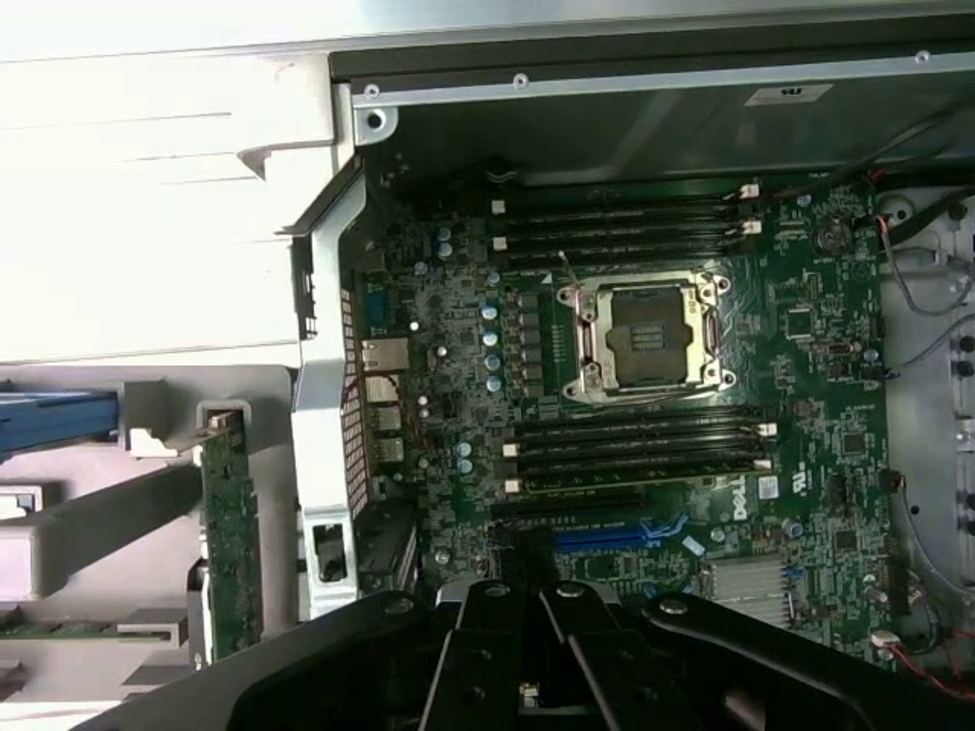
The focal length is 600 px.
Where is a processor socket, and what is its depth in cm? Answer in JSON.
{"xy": [648, 334], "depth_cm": 34.9}
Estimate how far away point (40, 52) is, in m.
0.363
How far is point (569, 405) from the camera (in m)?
0.351
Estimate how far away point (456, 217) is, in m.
0.346
